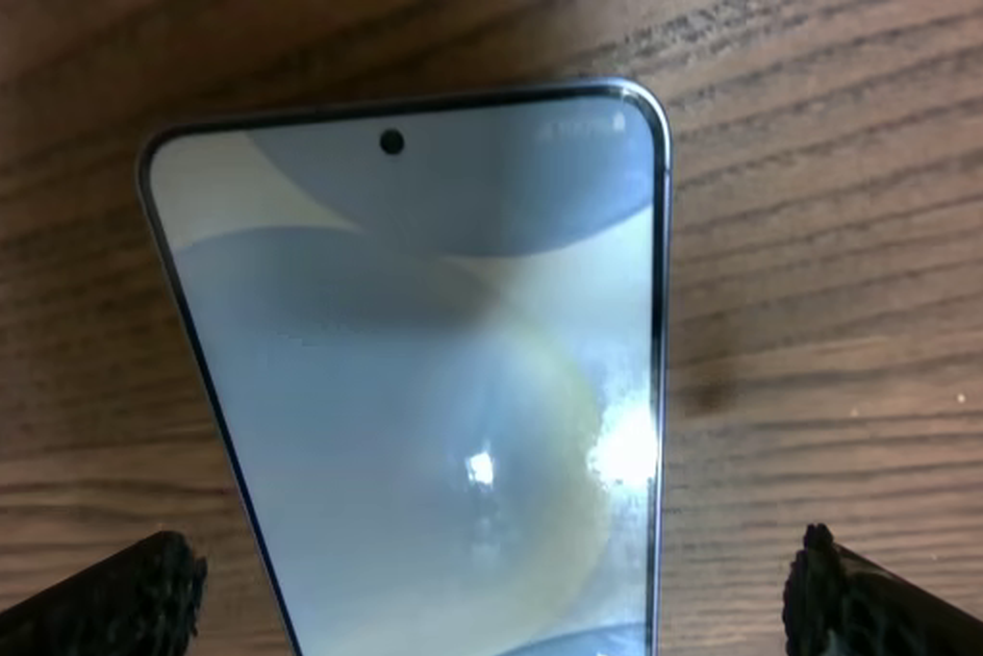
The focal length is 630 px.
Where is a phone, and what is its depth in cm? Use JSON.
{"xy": [412, 243], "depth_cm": 9.2}
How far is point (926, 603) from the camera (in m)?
0.072
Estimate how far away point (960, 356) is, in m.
0.109
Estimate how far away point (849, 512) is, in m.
0.124
